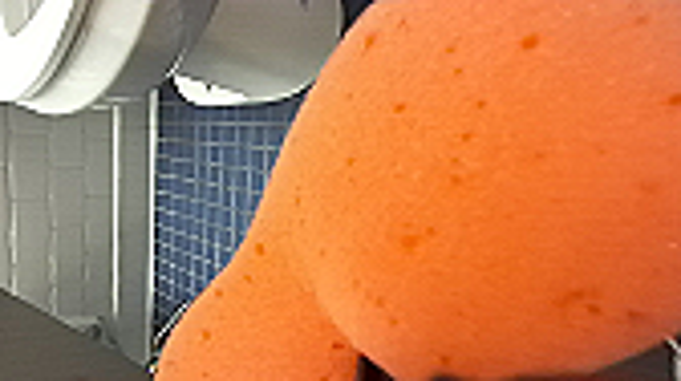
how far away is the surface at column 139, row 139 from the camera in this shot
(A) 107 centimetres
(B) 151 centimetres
A
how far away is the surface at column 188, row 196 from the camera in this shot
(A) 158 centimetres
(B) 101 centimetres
B
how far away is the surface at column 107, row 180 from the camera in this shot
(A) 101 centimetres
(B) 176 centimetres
A
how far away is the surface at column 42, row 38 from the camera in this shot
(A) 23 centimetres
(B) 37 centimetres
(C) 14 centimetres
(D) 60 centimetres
B
